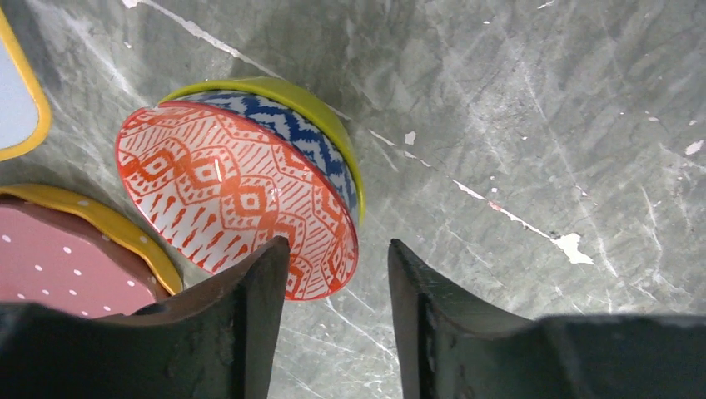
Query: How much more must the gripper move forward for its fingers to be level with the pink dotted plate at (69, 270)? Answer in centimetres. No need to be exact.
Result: 6 cm from the fingertips.
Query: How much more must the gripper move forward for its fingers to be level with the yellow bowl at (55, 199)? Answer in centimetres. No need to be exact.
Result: 8 cm from the fingertips.
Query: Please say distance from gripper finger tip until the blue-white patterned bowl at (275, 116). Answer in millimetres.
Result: Looks like 56 mm.
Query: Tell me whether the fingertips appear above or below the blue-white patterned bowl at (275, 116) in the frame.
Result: The fingertips appear below the blue-white patterned bowl at (275, 116) in the frame.
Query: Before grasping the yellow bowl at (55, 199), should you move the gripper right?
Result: no
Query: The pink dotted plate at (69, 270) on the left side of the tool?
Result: yes
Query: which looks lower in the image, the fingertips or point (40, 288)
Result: Point (40, 288) is lower in the image.
